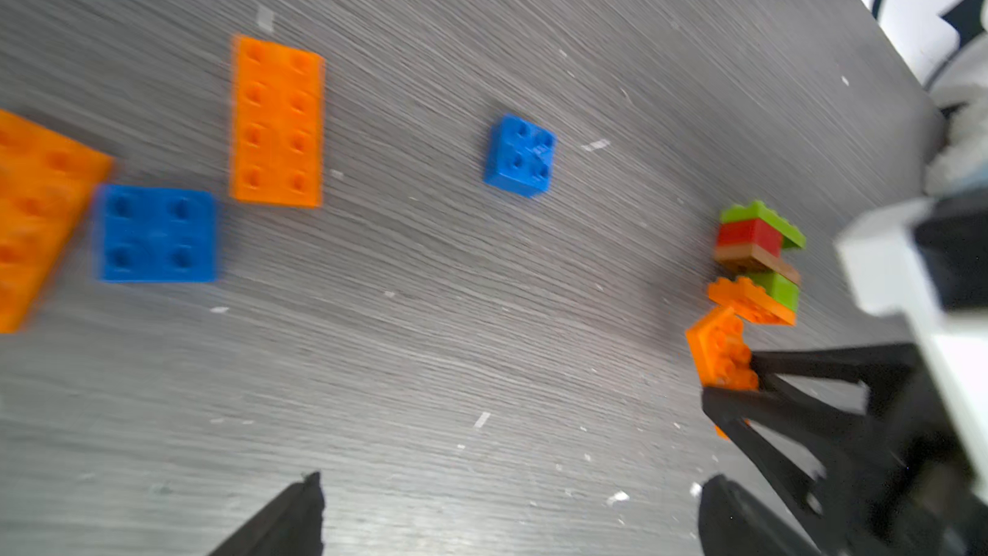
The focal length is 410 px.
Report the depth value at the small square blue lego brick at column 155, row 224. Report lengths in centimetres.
Roughly 14.4 centimetres.
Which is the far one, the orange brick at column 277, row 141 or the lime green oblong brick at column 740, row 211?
The lime green oblong brick.
